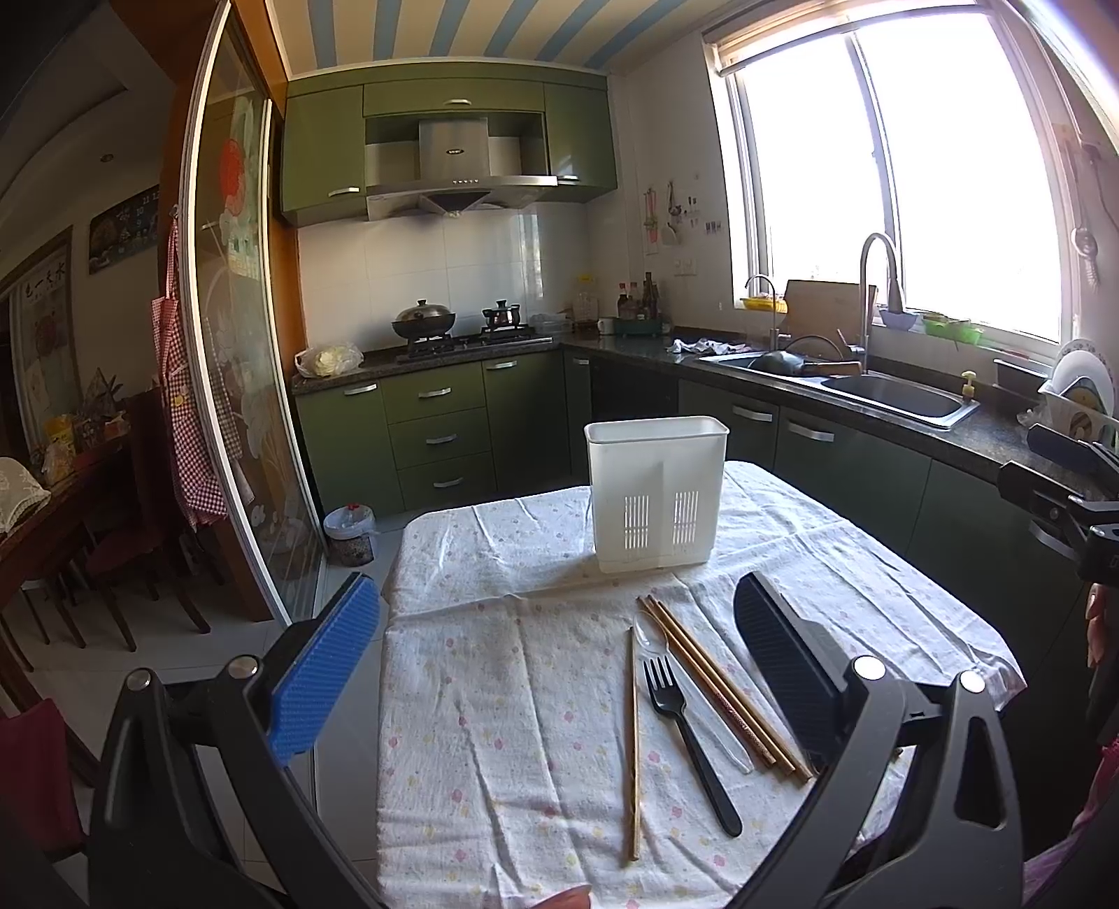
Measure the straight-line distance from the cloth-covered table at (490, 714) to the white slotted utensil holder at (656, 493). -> The estimated distance from the white slotted utensil holder at (656, 493) to the cloth-covered table at (490, 714) is 262 millimetres.
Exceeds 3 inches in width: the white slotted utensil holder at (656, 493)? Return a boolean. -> True
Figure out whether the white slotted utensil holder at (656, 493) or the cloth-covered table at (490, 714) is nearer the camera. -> Between the cloth-covered table at (490, 714) and the white slotted utensil holder at (656, 493), the one more in the foreground is the cloth-covered table.
